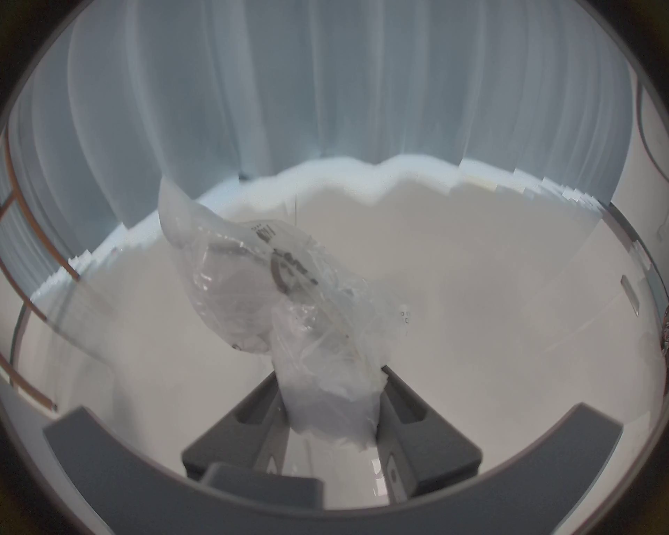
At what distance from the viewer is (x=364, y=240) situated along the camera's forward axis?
21.5 cm

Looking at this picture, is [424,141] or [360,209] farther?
[424,141]

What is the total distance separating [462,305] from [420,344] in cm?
6.4

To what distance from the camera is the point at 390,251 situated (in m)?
0.20

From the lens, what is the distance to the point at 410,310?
0.15 meters

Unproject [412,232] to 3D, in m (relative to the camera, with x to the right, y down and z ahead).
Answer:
(0.102, -0.046, 0.218)

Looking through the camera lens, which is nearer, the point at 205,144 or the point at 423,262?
the point at 423,262

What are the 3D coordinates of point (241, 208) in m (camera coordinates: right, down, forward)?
(-0.151, -0.098, 0.266)

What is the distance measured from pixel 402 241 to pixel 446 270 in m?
0.06

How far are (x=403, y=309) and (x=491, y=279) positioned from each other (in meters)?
0.12

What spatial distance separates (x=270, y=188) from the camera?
0.29 m

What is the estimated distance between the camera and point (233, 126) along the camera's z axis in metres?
0.26

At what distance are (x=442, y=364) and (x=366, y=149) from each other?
346 millimetres

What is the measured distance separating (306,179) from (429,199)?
0.21 m

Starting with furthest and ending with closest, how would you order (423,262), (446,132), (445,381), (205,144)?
(446,132) → (205,144) → (423,262) → (445,381)

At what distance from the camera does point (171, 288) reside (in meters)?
0.18

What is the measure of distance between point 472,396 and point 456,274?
0.12 m

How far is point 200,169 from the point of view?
25.3 cm

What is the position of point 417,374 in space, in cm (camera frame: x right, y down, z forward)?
(6.5, 8.2, 11.8)

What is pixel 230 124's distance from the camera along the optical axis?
0.818 ft

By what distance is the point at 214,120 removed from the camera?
0.22 metres

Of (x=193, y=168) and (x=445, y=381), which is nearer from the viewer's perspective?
(x=445, y=381)

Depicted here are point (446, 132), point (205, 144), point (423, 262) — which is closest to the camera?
point (423, 262)
